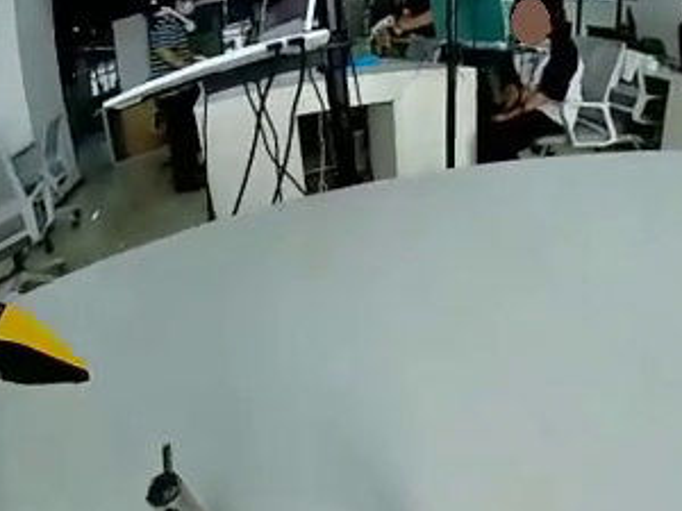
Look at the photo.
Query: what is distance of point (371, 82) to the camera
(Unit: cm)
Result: 183.2 cm
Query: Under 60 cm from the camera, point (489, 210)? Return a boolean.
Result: True
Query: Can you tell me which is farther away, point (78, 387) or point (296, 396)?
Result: Point (78, 387)
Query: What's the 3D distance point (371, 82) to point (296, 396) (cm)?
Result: 176.4 cm
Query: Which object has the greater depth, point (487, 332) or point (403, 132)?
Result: Point (403, 132)
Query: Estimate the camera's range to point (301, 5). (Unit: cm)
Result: 53.6 cm
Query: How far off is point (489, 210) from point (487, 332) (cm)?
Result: 20.2 cm
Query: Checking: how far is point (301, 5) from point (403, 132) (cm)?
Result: 143.6 cm
